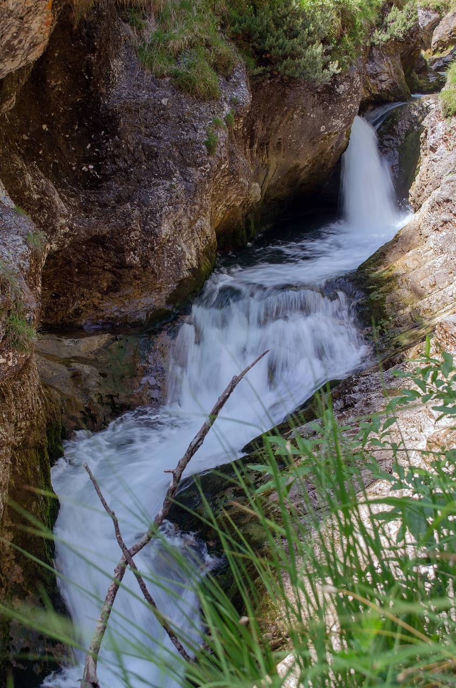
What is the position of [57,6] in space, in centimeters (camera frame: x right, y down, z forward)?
(-165, -328, 460)

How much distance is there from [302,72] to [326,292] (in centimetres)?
407

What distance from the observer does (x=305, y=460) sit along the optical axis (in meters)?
1.42

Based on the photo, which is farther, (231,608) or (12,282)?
(12,282)

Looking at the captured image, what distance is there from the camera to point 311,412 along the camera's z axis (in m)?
4.34

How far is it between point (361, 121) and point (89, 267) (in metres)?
7.45

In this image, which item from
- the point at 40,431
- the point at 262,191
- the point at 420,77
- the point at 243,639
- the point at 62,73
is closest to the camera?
the point at 243,639

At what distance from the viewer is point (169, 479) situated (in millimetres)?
4266

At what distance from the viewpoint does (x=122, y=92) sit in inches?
240

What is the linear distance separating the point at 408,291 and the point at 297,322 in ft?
4.45

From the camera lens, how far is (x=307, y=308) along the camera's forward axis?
240 inches

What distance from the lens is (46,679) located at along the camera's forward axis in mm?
2871

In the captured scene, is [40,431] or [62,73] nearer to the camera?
[40,431]

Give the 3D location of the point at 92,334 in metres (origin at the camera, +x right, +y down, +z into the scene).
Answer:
(-1.64, -0.11, 5.73)

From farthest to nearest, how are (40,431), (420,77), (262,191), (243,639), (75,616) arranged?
(420,77) > (262,191) > (40,431) > (75,616) > (243,639)

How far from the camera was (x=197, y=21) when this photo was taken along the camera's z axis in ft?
22.3

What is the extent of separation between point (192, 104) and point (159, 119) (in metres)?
0.54

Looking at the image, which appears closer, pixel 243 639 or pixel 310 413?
pixel 243 639

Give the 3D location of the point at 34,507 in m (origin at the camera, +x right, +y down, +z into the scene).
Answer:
(-1.38, 1.17, 3.39)

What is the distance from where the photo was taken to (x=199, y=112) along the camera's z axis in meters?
6.52

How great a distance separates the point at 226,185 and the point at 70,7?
9.30 feet

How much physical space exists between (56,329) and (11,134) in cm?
227

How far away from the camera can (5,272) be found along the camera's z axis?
10.8 feet
